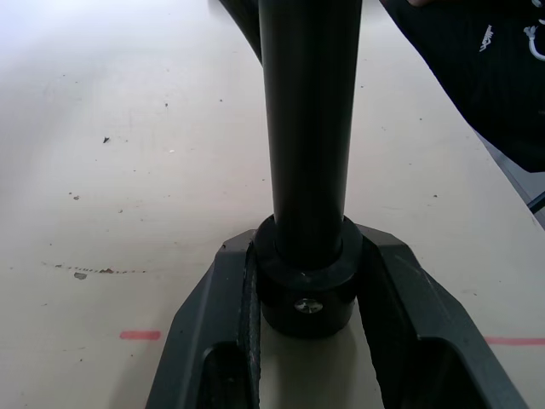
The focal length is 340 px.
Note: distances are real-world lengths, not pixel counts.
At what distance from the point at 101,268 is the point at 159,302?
0.025 metres

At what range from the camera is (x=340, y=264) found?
0.078 metres

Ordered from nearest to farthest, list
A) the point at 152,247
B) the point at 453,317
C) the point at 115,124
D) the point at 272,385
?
1. the point at 453,317
2. the point at 272,385
3. the point at 152,247
4. the point at 115,124

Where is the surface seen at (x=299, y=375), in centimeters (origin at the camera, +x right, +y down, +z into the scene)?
(0.6, 4.5, 8.7)

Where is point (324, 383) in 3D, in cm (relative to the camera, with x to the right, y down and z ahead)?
(1.3, 4.6, 8.6)

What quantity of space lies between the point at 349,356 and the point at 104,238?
0.090m

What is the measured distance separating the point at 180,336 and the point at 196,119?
0.126 metres

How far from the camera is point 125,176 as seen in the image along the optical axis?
13.9 centimetres

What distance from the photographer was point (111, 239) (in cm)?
11.8

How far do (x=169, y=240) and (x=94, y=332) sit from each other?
0.036 meters

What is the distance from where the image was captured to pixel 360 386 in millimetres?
85

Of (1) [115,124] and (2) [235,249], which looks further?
(1) [115,124]

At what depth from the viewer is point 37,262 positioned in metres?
0.112

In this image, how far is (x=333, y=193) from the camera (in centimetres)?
7.0

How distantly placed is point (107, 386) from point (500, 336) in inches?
4.26

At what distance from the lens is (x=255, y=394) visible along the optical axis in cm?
6.7

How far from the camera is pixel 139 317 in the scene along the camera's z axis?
9.9 centimetres

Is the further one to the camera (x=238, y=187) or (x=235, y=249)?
(x=238, y=187)

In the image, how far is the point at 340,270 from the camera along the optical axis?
7.7 cm

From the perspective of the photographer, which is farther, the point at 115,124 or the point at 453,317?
the point at 115,124

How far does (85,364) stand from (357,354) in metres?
0.074

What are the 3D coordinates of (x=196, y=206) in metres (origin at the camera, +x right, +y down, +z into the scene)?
(-0.030, 0.001, 0.128)

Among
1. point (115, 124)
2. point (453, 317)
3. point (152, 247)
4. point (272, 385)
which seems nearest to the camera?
point (453, 317)
